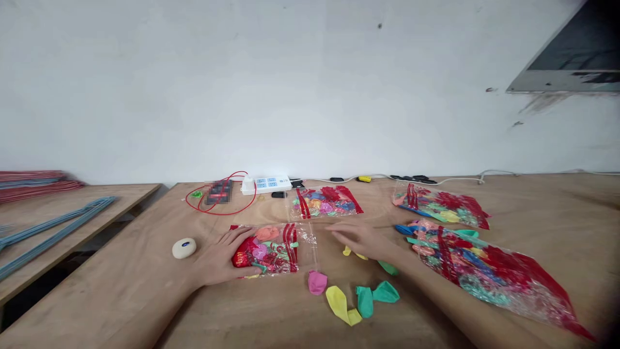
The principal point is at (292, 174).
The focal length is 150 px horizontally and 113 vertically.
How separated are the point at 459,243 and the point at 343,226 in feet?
0.976

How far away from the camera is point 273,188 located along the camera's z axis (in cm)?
58.7

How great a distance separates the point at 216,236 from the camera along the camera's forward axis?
42.2cm

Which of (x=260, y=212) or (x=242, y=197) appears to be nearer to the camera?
(x=260, y=212)

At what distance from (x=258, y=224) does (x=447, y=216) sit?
0.575 metres

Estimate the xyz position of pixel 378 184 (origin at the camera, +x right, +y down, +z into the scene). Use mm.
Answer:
(361, 57, 646)

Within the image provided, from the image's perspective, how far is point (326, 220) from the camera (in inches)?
17.89

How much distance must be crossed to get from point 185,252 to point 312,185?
1.520ft

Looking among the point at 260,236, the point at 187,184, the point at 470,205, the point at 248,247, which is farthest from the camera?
the point at 187,184

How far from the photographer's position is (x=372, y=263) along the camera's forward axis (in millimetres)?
353

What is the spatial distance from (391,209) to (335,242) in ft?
0.868

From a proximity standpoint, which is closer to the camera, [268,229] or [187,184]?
[268,229]

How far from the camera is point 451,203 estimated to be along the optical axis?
0.487 m

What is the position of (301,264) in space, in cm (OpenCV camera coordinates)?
(2.1, 27.8, 35.5)

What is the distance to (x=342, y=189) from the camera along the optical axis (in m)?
0.557

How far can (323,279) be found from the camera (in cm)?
32.0

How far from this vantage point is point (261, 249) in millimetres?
351

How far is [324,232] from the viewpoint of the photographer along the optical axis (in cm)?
41.3

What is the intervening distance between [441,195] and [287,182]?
0.539 m

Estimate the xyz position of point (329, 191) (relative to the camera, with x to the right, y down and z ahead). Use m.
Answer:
(0.132, 0.079, 0.539)

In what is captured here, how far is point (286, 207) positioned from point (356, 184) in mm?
330

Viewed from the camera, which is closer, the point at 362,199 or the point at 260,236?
the point at 260,236

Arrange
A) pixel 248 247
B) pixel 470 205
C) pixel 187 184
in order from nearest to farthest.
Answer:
1. pixel 248 247
2. pixel 470 205
3. pixel 187 184
